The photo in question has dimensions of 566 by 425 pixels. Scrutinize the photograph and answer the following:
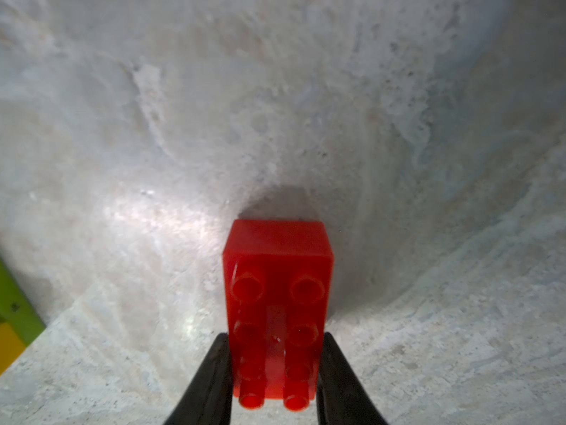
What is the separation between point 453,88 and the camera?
0.070 metres

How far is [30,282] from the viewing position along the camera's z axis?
3.66 inches

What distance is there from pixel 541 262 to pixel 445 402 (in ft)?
0.277

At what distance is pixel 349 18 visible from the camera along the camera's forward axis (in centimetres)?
6.1

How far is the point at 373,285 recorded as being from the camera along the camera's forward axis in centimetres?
9.7

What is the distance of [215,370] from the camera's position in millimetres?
74

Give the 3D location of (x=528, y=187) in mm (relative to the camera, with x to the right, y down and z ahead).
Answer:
(80, -8, 83)

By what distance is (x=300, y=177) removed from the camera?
7.8 cm

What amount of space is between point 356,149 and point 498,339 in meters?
0.108

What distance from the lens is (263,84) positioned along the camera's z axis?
0.067 metres

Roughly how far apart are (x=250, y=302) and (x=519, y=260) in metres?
0.101

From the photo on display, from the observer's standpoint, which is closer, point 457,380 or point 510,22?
point 510,22

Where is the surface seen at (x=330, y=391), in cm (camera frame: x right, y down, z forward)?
(1.4, 4.9, 7.1)

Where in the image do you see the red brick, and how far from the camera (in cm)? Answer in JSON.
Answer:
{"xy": [276, 294], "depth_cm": 7.3}

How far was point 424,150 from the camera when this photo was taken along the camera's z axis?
76 mm

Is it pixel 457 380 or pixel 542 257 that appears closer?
pixel 542 257

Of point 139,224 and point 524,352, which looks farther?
point 524,352

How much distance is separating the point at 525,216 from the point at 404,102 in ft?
0.197
